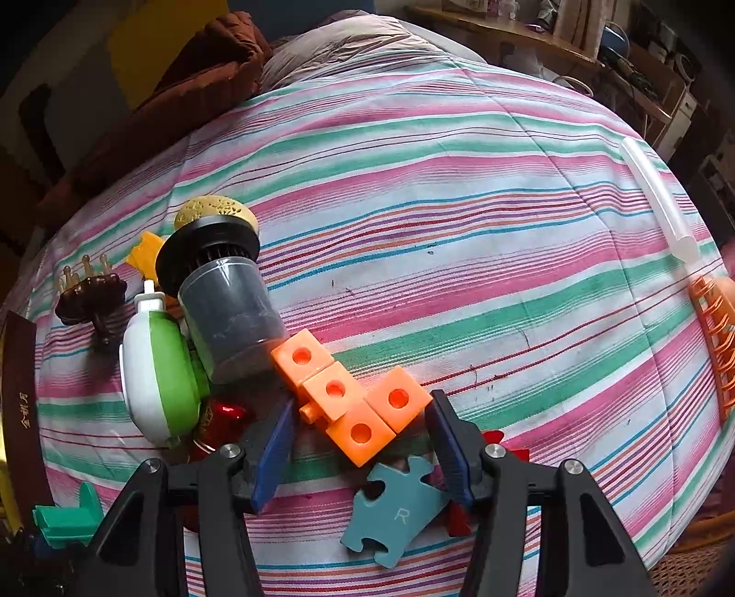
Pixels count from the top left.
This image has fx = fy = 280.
| farthest of point <346, 116> and point <564, 447> | point <346, 116> |
| d(point <564, 447>, point <346, 116>) | 11.3 in |
| spatial distance point <152, 273> to point <587, 343> | 10.2 in |
| point <159, 333> / point <304, 133> distance | 7.7 in |
| estimated depth of point <304, 133> | 7.8 in |
